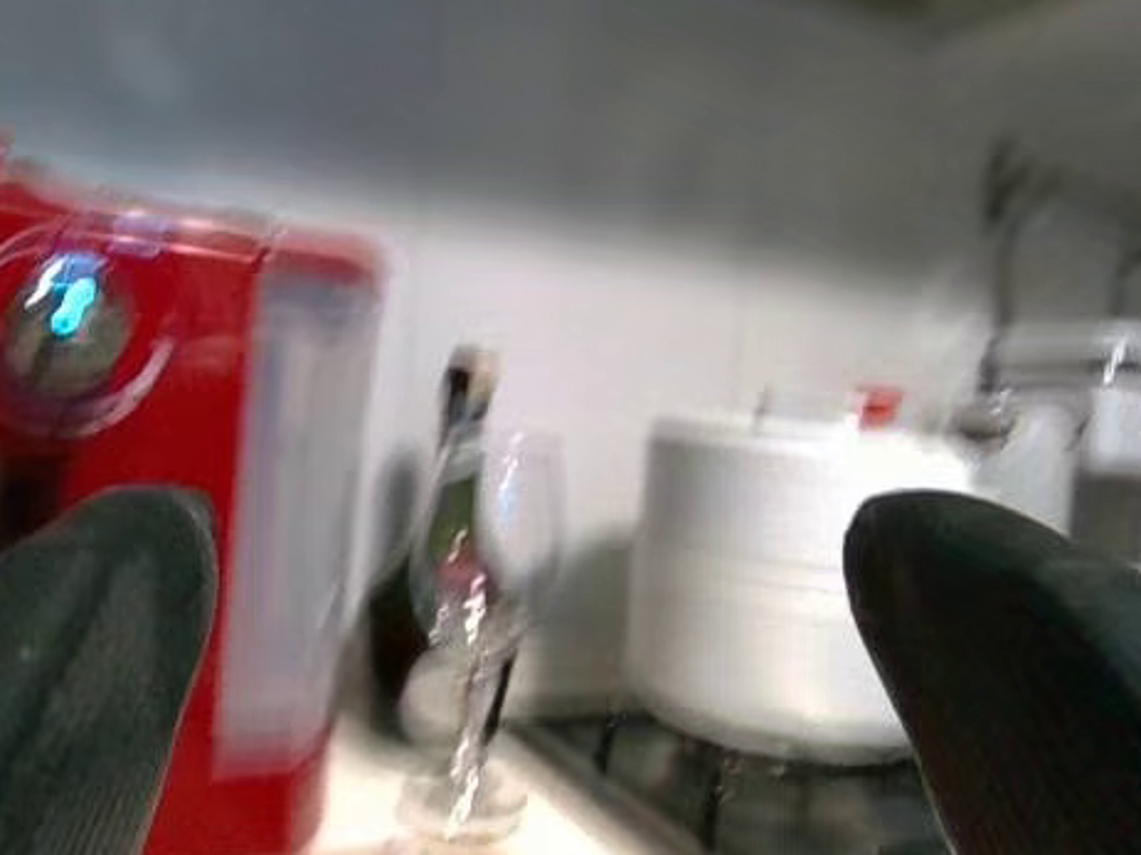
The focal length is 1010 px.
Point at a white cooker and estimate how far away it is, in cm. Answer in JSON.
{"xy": [747, 654], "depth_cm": 51.7}
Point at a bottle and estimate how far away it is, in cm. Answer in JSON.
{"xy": [412, 691], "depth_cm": 53.8}
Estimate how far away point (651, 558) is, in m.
0.563
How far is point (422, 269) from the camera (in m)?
0.661
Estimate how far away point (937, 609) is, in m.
0.084
